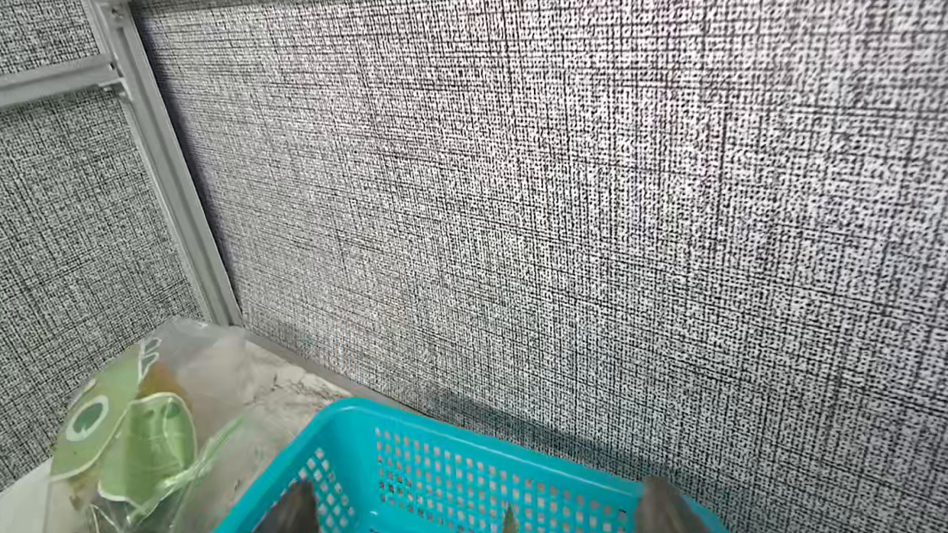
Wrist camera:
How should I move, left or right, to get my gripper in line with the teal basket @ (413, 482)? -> left
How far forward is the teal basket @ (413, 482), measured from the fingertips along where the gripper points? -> 261 mm
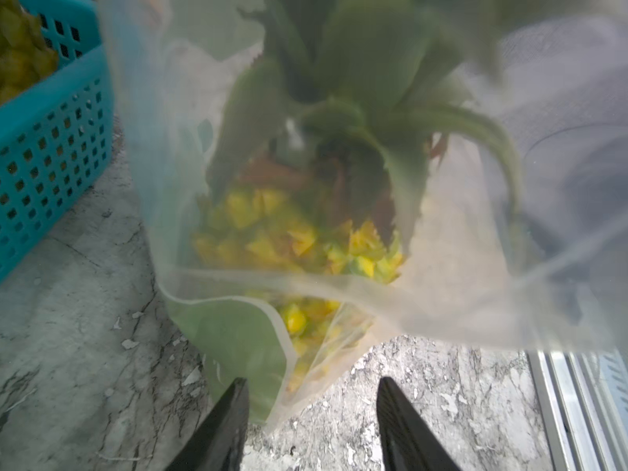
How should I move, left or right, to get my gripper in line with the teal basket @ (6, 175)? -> left
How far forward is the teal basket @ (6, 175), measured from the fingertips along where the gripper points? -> 68 mm
